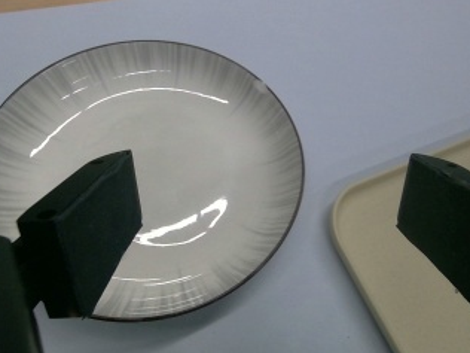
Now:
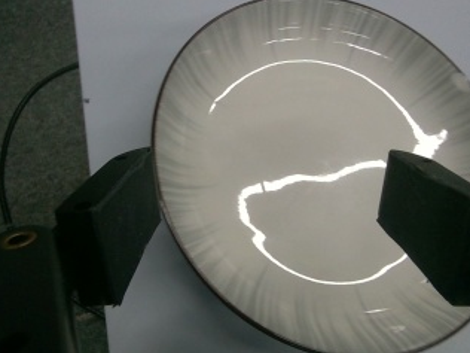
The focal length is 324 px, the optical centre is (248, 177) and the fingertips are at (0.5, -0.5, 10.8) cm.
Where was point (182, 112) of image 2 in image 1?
[13, 150]
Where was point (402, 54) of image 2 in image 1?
[215, 74]
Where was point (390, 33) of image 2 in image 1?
[200, 59]
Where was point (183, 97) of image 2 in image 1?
[12, 137]
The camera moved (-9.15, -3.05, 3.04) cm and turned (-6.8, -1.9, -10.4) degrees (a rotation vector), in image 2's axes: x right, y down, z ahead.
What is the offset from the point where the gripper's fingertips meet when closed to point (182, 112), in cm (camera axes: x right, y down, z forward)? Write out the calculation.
Match in image 1: (13, 150)
Lens distortion: small
With the camera's turn undone = (13, 150) rotated by (6.8, 1.9, 10.4) degrees = (36, 71)
Shift in x = 36 − 182 = -146 px
Pixels from centre = 36 − 248 = -212 px
Depth = (focal length × move right − pixels from centre × move ahead) / shift = (324 × (-9.15) − (-212) × 3.04) / (-146) = (-2964.6 − (-644.48)) / (-146) = -2320.12 / (-146) = 15.9 cm
Right of the camera = (x − centre x) × depth / focal length = (182 − 248) × 15.9 / 324 = -3.2 cm
Down from the camera = (y − centre y) × depth / focal length = (112 − 177) × 15.9 / 324 = -3.2 cm
Offset = (right, down, depth) − fingertips = (-3.2, -3.2, 15.9) − (0.5, -0.5, 10.8) = (-3.7, -2.7, 5.1) cm
Is that point where the fingertips would close? no
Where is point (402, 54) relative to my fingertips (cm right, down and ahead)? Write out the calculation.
Match in image 1: (215, 74)
Lens distortion: small
With the camera's turn undone = (215, 74) rotated by (6.8, 1.9, 10.4) degrees = (248, 27)
Shift in x = 248 − 402 = -154 px
Pixels from centre = 248 − 248 = 0 px
Depth = (focal length × move right − pixels from centre × move ahead) / shift = (324 × (-9.15) − 0 × 3.04) / (-154) = (-2964.6 − 0) / (-154) = -2964.6 / (-154) = 19.3 cm
Right of the camera = (x − centre x) × depth / focal length = (402 − 248) × 19.3 / 324 = 9.2 cm
Down from the camera = (y − centre y) × depth / focal length = (54 − 177) × 19.3 / 324 = -7.3 cm
Offset = (right, down, depth) − fingertips = (9.2, -7.3, 19.3) − (0.5, -0.5, 10.8) = (8.7, -6.8, 8.5) cm
Is that point where the fingertips would close? no
